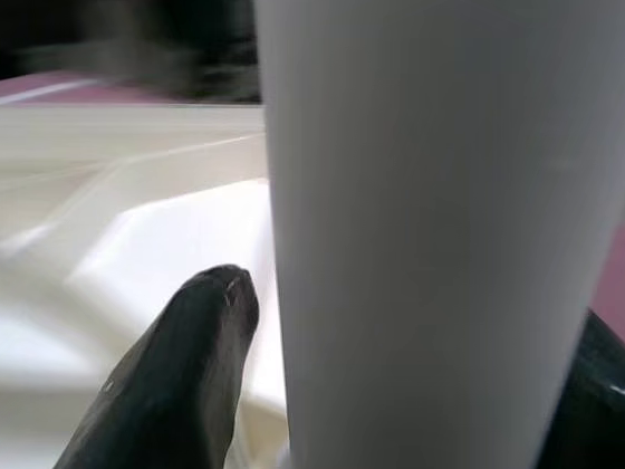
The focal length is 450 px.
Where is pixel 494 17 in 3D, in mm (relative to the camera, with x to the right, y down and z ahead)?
(21, -25, 52)

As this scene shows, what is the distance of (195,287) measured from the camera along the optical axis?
0.250 ft

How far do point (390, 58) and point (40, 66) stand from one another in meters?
1.037

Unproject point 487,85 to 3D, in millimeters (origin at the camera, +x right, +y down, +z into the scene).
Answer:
(21, -18, 53)

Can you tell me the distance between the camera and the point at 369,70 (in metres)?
0.058

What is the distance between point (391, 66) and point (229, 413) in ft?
0.200

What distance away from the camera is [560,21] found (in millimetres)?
52

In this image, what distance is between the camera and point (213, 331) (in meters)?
0.074

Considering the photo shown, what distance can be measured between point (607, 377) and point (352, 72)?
0.053m

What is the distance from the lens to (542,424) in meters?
0.067

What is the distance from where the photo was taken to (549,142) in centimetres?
6.1

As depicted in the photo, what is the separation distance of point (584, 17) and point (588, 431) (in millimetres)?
54

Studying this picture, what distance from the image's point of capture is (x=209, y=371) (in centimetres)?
6.8

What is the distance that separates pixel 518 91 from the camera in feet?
0.177

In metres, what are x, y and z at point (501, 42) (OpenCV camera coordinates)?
(0.022, -0.022, 0.052)

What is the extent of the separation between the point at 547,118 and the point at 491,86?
0.036ft

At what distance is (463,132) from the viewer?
5.4 cm

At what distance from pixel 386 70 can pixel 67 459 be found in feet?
0.218
